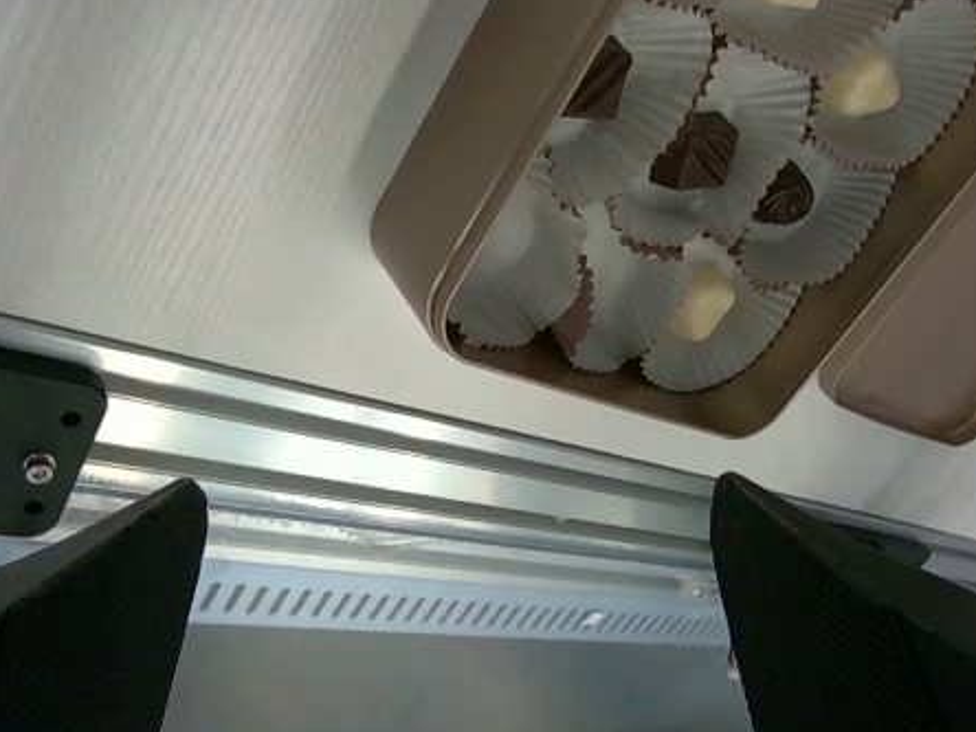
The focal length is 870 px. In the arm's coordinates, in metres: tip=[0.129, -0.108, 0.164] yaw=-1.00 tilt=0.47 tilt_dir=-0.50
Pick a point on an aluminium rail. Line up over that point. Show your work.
Aluminium rail: pixel (403, 480)
Where the gripper would land: (243, 146)
Offset right in the picture: about 0.045 m
Offset up in the picture: about -0.163 m
Picture right, in the arm's axes = (cos(yaw), sin(yaw)) = (cos(-1.00), sin(-1.00)) = (0.540, -0.841)
Picture up, in the arm's axes = (-sin(yaw), cos(yaw)) = (0.841, 0.540)
Move = offset right * picture right + offset up * picture up = 0.045 * (0.540, -0.841) + (-0.163) * (0.841, 0.540) = (-0.113, -0.126) m
New position = tip + move = (0.129, -0.108) + (-0.113, -0.126) = (0.016, -0.234) m
Length of the move = sqrt((-0.113)^2 + (-0.126)^2) = 0.169 m
Lined up before moving (within 0.02 m)? 0.169 >= 0.02, so no
